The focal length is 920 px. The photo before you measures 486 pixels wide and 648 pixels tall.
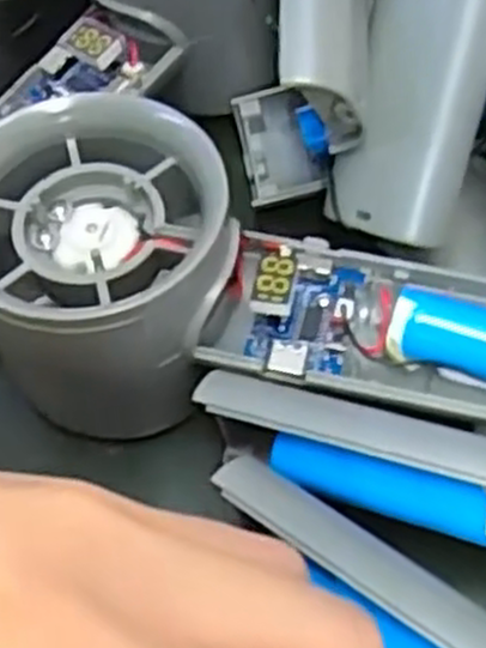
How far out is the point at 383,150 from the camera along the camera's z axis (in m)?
0.21

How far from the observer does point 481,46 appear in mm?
206

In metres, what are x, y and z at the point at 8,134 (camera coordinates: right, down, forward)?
(-0.049, -0.040, 0.196)

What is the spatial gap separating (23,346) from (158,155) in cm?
5.1

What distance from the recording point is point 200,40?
0.24 metres

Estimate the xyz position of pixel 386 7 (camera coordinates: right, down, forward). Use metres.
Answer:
(0.033, -0.073, 0.213)

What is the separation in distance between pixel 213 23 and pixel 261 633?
6.35 inches

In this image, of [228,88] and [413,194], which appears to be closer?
[413,194]

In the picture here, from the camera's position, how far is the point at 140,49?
0.24 m

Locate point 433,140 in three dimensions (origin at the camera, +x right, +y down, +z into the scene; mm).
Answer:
(44, -42, 212)

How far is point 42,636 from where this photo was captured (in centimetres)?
11.0

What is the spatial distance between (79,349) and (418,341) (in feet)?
0.22

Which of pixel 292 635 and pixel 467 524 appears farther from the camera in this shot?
pixel 467 524

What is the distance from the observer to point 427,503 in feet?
0.59

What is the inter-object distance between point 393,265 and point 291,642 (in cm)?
9.9

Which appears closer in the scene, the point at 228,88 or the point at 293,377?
the point at 293,377

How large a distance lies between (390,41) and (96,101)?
6.8 centimetres

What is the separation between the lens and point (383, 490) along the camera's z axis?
182 millimetres

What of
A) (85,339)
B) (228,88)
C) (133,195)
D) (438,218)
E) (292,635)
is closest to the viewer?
(292,635)

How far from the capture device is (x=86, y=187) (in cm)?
19.9

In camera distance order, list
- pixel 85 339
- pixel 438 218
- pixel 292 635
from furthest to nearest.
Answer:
pixel 438 218 → pixel 85 339 → pixel 292 635

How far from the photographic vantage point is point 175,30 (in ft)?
0.77

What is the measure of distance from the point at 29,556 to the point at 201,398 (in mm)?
70
